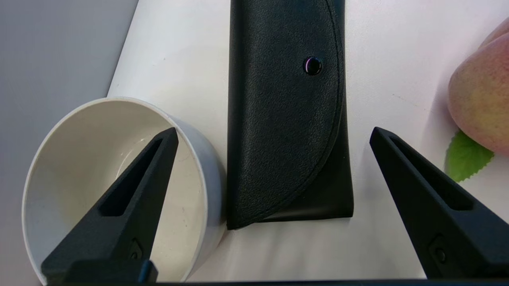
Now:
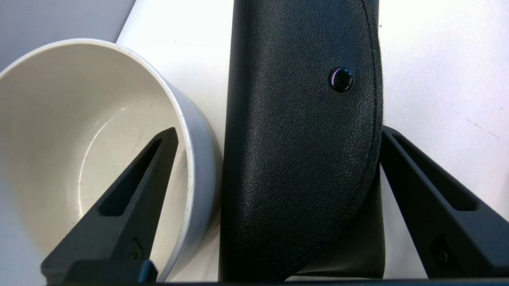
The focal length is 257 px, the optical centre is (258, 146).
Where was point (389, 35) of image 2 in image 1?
hidden
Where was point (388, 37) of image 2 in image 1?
hidden
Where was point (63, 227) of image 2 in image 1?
hidden
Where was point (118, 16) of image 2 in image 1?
[124, 42]
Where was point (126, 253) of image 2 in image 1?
on the gripper
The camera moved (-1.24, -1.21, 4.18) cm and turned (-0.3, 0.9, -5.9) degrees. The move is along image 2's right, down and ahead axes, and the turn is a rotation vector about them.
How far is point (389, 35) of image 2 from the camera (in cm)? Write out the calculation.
In image 1: hidden, so can't triangulate
Depth ≈ 13.1 cm
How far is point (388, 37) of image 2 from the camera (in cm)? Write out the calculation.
In image 1: hidden, so can't triangulate
Depth ≈ 13.1 cm
